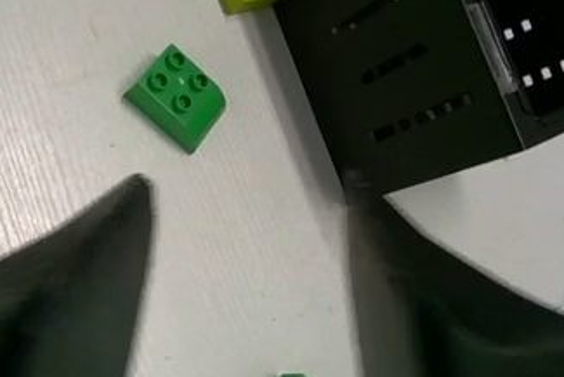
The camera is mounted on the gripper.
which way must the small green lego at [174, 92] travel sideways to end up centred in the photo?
right

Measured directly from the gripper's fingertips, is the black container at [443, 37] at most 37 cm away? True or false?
true

